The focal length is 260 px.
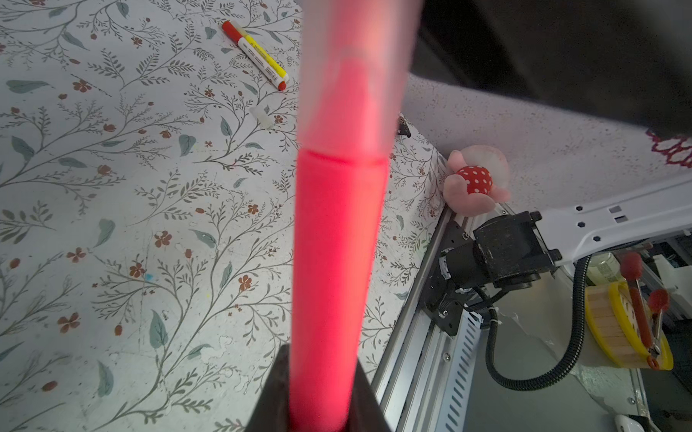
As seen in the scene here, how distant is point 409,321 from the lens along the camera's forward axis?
1.260 feet

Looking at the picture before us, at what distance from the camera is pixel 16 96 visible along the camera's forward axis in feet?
0.746

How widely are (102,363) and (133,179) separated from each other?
0.168 meters

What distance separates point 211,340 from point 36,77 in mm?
331

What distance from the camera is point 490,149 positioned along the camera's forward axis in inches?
22.37

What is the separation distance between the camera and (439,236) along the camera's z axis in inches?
19.47

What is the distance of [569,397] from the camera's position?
0.500m

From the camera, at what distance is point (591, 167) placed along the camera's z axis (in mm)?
562

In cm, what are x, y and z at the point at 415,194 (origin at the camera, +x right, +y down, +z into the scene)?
(12.9, -4.0, 51.1)

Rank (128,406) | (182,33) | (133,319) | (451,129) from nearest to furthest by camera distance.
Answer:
(128,406)
(133,319)
(182,33)
(451,129)

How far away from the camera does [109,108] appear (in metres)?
0.273

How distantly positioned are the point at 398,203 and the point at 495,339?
261 mm

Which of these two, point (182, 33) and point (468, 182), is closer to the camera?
point (182, 33)

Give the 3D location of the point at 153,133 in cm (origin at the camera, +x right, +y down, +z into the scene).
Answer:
(-23.5, -9.4, 28.9)

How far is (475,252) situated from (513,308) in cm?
19.5

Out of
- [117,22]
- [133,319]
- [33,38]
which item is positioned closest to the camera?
[133,319]

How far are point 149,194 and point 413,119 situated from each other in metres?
0.588

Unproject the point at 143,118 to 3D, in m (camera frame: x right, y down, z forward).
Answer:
(-0.249, -0.113, 0.290)

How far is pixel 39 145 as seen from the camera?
0.733 ft

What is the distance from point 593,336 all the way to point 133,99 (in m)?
0.947

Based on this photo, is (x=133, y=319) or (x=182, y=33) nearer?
(x=133, y=319)

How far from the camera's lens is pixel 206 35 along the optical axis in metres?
0.398

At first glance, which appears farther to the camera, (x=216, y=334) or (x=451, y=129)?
(x=451, y=129)
